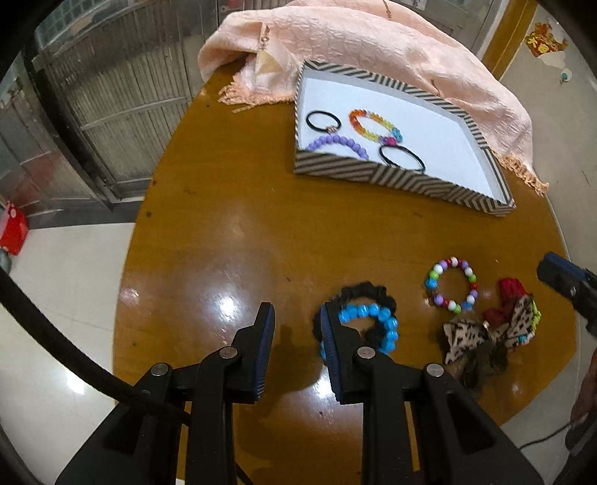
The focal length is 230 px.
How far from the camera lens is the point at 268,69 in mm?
248

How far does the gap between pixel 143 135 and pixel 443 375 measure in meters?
1.119

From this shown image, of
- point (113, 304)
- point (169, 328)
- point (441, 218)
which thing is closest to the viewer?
point (169, 328)

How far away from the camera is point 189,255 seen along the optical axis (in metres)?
0.186

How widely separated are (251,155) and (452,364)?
304 millimetres

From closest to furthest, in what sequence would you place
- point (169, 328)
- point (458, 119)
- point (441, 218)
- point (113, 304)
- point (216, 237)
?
point (169, 328)
point (216, 237)
point (441, 218)
point (458, 119)
point (113, 304)

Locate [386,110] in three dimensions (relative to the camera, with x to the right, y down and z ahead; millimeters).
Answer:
(136, -218, 292)

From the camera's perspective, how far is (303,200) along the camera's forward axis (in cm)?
21.8

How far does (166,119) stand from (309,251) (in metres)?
0.874

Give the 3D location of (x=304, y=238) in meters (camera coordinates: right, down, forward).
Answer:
(0.005, -0.011, 0.203)

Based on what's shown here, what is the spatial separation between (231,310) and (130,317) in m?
0.099

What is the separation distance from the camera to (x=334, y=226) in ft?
0.689

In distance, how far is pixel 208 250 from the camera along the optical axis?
18.9cm

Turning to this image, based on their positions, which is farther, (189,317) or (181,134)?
(181,134)

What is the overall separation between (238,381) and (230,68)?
1.585 ft

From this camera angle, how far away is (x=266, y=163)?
0.231 metres

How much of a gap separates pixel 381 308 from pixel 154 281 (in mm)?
196

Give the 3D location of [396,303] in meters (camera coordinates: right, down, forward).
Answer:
(0.080, 0.044, 0.175)

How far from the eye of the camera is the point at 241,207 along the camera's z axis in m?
0.208

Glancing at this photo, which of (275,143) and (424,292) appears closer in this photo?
(424,292)

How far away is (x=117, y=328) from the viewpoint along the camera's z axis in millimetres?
152

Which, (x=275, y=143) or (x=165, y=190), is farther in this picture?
(x=275, y=143)

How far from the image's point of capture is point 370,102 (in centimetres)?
29.4
